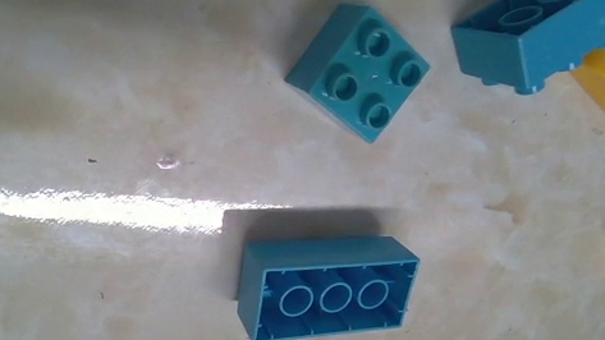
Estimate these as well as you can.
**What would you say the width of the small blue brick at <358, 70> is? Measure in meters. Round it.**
0.04 m

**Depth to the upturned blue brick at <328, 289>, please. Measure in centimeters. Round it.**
18 cm

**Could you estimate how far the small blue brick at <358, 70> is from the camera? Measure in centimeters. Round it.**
16 cm

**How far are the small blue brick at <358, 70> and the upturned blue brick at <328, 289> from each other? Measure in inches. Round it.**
3 in

